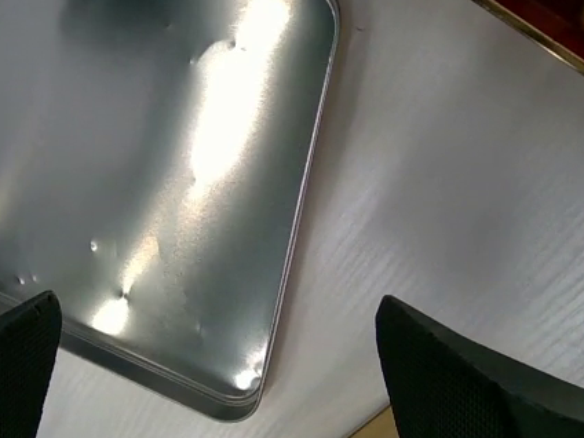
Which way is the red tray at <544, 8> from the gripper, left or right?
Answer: Right!
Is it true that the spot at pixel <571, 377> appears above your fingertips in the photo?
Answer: No.
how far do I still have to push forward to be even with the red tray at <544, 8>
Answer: 2.4 in along the approach axis.
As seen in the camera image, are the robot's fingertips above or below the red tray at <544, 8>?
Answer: In the camera image, the robot's fingertips are below the red tray at <544, 8>.
